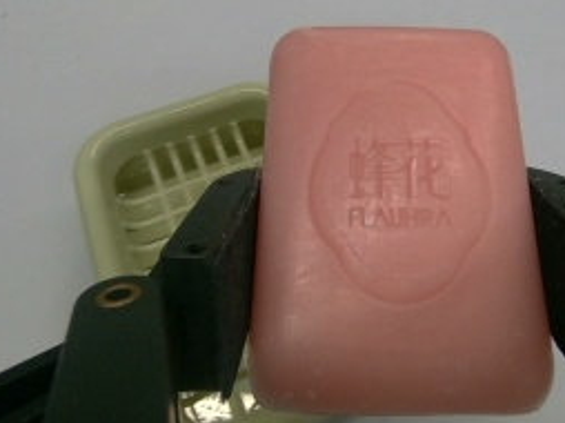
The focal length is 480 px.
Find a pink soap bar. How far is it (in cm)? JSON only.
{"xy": [401, 319], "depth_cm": 7.6}
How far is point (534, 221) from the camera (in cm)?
8.7
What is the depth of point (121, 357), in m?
0.06
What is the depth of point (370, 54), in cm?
9.0
